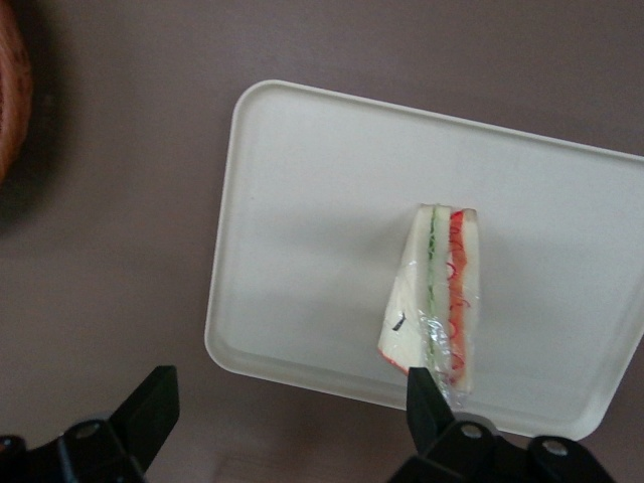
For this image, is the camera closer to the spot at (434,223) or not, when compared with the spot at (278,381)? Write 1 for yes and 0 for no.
1

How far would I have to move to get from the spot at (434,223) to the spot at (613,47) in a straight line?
18.1 cm

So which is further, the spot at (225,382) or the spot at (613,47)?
the spot at (225,382)

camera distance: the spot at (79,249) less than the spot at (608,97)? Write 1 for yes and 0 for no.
0

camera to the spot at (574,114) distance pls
29.9 cm

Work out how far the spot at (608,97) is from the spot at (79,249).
46.2 cm

